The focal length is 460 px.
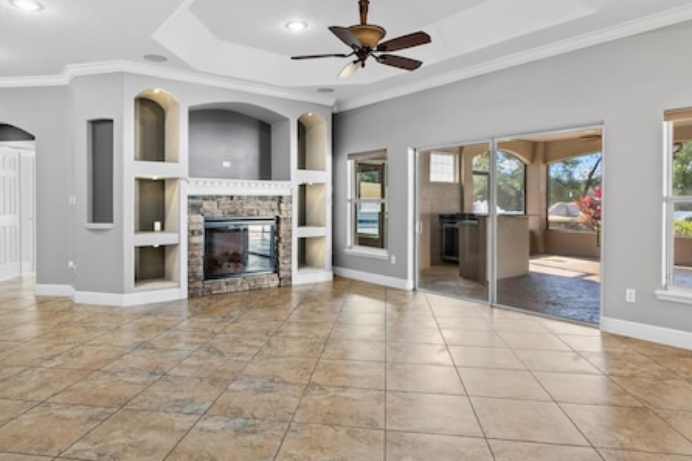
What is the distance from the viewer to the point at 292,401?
2.90m

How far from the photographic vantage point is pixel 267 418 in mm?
2663

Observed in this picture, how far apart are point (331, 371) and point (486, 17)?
12.1 ft

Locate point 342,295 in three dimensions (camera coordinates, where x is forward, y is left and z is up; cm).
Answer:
(615, 7, -86)

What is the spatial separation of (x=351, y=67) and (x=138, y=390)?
329 cm

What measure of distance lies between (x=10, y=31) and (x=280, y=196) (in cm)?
372

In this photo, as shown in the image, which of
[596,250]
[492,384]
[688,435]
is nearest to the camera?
[688,435]

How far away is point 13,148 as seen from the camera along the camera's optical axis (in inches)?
284

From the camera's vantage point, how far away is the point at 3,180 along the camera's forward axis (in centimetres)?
709

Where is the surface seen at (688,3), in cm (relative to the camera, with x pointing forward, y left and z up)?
(380, -277, 185)

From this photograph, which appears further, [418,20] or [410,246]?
[410,246]

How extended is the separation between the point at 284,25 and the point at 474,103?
2.46m

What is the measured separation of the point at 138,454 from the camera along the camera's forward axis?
88.9 inches

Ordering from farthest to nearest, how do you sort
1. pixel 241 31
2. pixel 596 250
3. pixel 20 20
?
pixel 596 250, pixel 241 31, pixel 20 20

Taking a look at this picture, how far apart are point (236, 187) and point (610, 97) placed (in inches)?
177

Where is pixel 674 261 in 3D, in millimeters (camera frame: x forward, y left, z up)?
(4226, -2874, -262)

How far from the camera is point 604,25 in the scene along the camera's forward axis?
13.8 ft

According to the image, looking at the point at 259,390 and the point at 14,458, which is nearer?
the point at 14,458

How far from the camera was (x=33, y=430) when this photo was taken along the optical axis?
2435 mm

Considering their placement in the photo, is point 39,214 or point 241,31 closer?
point 241,31

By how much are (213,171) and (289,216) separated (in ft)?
4.35

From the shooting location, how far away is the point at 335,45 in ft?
17.4

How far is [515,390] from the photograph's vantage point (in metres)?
3.17
